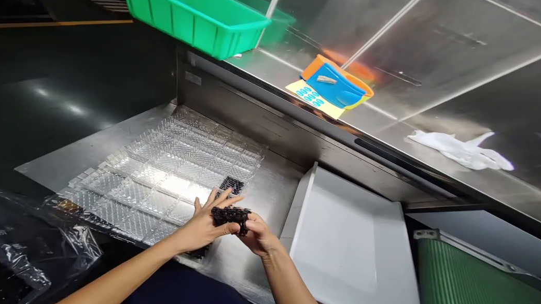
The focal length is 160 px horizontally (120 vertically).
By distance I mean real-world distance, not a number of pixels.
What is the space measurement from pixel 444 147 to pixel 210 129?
2.300 feet

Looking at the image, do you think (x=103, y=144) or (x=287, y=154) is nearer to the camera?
(x=103, y=144)

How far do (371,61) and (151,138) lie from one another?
0.703 m

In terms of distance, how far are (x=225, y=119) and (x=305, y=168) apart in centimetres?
47.4

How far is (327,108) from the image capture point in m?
0.352

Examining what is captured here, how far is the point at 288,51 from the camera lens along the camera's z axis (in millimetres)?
393

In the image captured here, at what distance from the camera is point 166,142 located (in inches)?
22.23

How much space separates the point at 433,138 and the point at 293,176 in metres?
0.447

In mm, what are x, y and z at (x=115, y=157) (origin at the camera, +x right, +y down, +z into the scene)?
(-499, 25, 460)

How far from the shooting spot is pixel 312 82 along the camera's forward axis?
1.222ft

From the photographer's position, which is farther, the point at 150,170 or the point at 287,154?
the point at 287,154

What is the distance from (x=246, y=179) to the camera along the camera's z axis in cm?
61.3

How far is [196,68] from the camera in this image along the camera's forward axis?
0.535 meters

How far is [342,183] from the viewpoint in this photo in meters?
0.734

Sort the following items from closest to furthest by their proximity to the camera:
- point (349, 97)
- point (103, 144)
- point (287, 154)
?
point (349, 97)
point (103, 144)
point (287, 154)

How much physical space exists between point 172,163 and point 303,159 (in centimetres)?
56.1

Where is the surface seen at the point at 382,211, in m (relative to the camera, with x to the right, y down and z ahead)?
(0.459, 0.329, 0.791)

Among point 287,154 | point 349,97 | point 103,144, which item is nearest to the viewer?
point 349,97

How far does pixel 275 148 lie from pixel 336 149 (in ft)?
0.778

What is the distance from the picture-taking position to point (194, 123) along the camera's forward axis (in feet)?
2.147

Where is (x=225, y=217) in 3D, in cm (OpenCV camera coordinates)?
(-7.8, 14.8, 28.0)

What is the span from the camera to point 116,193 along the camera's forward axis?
42.3 centimetres
